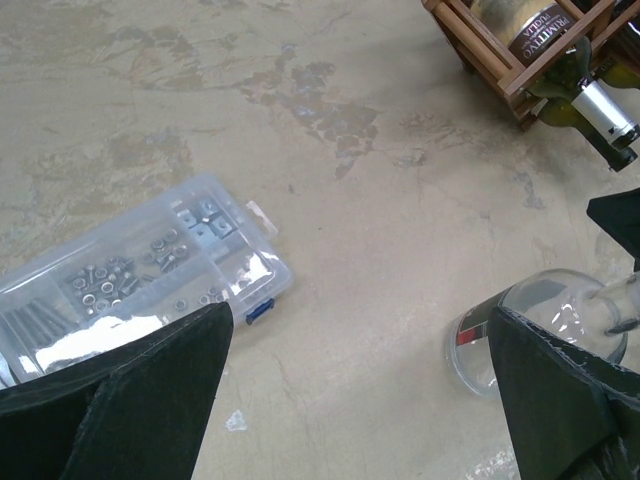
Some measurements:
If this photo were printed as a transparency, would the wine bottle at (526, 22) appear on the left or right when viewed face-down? Left
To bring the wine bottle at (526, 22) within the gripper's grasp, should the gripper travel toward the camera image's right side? Yes
